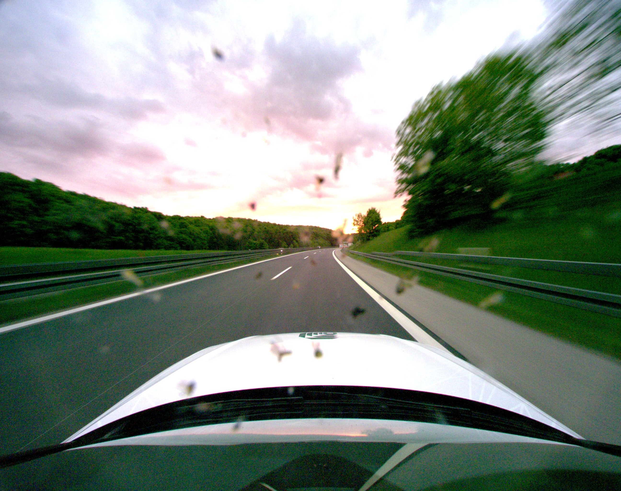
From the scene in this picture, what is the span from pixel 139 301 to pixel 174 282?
368 centimetres

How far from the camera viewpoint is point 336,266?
1791 centimetres

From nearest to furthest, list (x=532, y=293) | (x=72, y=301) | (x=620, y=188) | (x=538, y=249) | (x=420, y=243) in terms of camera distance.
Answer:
(x=532, y=293) → (x=72, y=301) → (x=538, y=249) → (x=620, y=188) → (x=420, y=243)

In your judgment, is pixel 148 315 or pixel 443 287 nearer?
pixel 148 315

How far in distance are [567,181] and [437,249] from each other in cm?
913

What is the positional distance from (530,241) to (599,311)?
8404 mm

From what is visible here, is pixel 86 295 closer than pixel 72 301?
No

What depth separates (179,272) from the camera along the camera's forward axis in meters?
12.1

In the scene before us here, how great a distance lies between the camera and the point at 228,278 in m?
11.2

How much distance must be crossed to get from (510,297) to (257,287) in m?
7.95

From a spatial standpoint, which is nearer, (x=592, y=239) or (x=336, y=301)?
(x=336, y=301)

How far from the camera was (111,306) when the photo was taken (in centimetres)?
611

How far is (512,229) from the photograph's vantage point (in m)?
12.3

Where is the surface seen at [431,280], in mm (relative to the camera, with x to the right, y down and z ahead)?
(4537, 1373, 9010)

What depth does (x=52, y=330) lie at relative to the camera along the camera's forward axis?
14.2ft

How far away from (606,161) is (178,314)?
21.8 m

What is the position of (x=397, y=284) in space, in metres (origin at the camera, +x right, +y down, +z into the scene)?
(3.18, 1.56, 8.97)

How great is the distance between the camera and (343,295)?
7248mm

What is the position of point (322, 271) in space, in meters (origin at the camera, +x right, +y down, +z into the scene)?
(0.47, 1.63, 14.33)

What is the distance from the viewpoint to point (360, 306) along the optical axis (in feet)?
19.2

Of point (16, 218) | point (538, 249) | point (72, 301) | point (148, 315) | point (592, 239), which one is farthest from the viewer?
point (16, 218)

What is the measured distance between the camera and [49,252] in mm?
22586

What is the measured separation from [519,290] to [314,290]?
531cm
